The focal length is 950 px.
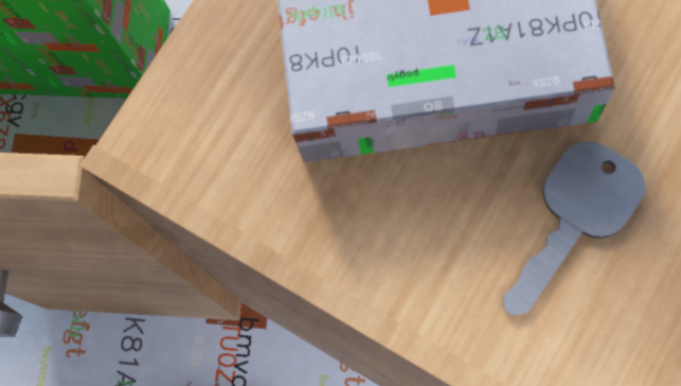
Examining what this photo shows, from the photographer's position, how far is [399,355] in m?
0.259

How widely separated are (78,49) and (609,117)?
1.065 feet

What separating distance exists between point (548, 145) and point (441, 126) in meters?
0.034

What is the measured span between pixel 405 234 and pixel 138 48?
30.8 cm

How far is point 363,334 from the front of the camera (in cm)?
26.2

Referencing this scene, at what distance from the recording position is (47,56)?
0.520 meters

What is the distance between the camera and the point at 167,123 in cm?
28.1

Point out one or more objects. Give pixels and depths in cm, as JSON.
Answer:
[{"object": "key", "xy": [578, 212], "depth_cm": 26.2}]

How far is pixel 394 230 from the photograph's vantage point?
268 millimetres

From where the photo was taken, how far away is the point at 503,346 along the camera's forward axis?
0.257 m

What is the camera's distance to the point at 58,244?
0.347m

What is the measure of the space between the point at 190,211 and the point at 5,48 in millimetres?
289

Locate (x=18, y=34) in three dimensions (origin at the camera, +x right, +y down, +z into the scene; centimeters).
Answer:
(-16.9, -8.3, 49.2)

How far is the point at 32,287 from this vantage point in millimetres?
463

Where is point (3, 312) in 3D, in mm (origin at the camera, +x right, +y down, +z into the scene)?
(-143, 51, 401)
